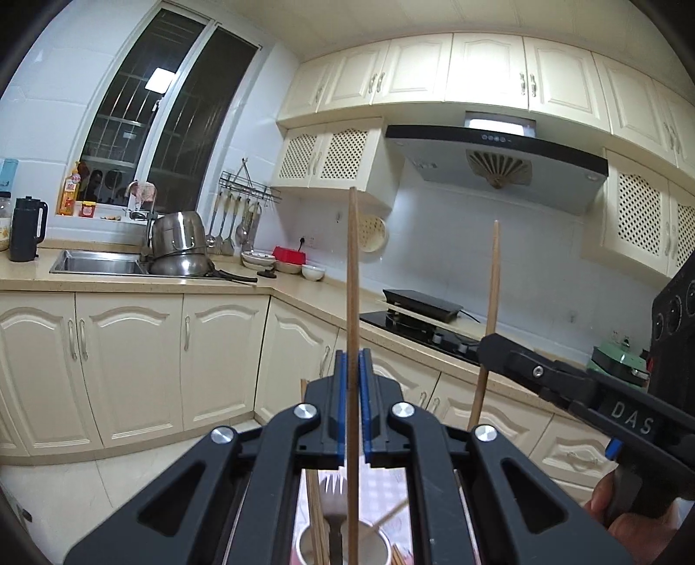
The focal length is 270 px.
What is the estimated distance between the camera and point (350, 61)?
45.31 inches

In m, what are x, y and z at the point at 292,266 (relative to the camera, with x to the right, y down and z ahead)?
(-0.367, -0.158, 1.676)

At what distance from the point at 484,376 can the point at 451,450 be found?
0.08 meters

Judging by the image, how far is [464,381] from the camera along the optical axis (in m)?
0.73

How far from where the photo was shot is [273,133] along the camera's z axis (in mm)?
1508

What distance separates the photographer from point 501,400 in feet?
2.16

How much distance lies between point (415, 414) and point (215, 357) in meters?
1.15

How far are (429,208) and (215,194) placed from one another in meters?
1.23

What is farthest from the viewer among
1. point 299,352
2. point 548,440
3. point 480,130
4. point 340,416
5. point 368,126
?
point 368,126

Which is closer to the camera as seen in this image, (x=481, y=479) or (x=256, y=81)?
(x=481, y=479)

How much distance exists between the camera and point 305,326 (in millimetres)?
1083

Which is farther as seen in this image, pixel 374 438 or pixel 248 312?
pixel 248 312

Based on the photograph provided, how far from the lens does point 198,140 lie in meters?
1.21

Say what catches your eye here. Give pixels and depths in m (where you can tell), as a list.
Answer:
- sink [96, 263]
- wooden chopstick [353, 278]: 0.132 m
- pink cup [343, 550]

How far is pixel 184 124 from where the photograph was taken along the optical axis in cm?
109.0

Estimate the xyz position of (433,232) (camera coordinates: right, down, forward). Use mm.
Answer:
(448, -314, 1364)

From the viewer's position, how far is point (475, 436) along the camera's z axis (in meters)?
0.06

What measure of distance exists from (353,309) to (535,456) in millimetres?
891
